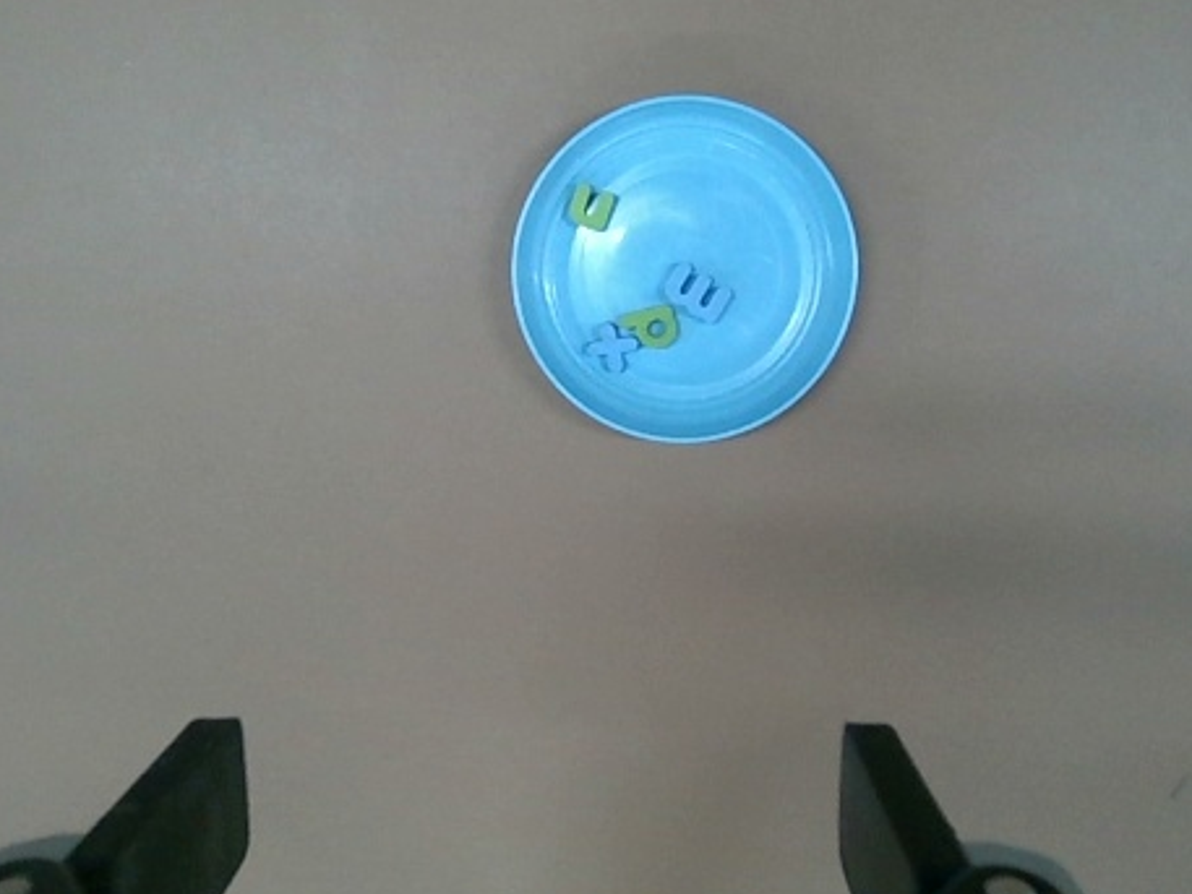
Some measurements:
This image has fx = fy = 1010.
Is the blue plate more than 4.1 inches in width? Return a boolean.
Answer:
True
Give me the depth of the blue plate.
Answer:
About 23.7 inches.
